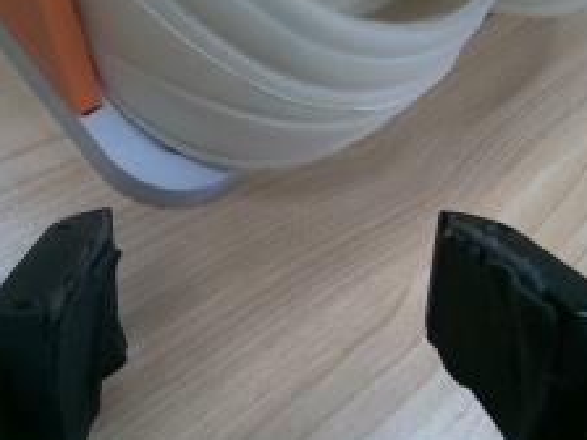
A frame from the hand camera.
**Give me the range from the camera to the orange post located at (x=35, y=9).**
Roughly 10.9 cm from the viewpoint.

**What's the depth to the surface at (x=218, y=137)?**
Roughly 12.0 cm.

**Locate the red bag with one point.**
I'd need a view that shows the red bag, and this one doesn't.

